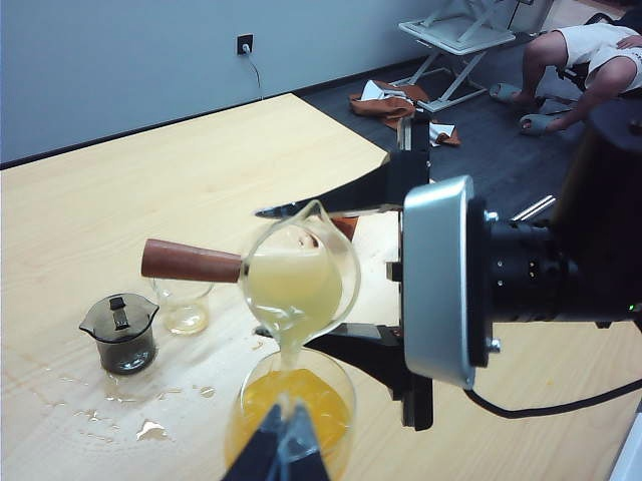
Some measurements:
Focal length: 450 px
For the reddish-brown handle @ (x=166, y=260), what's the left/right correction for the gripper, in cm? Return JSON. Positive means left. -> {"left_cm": 6.9}
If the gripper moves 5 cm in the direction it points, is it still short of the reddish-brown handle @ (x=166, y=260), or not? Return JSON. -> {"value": true}
